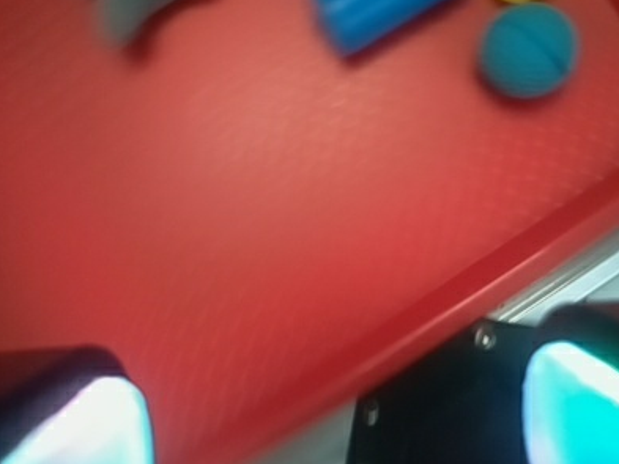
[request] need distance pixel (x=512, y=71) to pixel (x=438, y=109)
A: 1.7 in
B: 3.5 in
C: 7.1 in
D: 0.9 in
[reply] A
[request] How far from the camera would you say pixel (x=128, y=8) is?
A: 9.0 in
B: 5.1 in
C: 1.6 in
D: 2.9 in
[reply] A
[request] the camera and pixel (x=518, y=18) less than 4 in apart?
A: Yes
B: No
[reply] B
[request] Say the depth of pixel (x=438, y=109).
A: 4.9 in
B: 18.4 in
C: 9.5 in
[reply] C
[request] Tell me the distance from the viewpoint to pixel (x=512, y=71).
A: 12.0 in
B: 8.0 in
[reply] B
